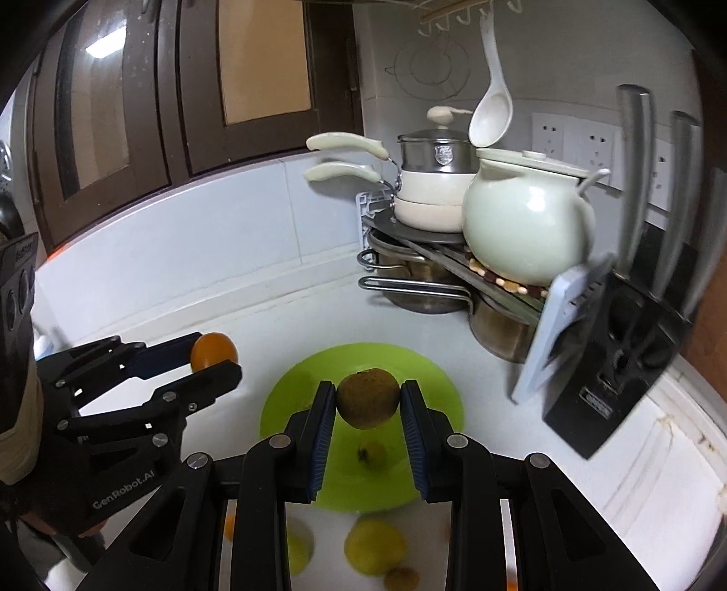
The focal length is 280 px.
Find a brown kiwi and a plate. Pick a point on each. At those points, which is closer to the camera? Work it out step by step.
Brown kiwi: at (367, 397), depth ≈ 11.2 cm
Plate: at (354, 487), depth ≈ 22.3 cm
Depths: 11.2 < 22.3
Closer: brown kiwi
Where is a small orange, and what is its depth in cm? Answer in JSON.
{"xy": [213, 348], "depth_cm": 14.7}
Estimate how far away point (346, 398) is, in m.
0.113
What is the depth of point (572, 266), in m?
0.211
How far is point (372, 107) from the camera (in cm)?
44.1
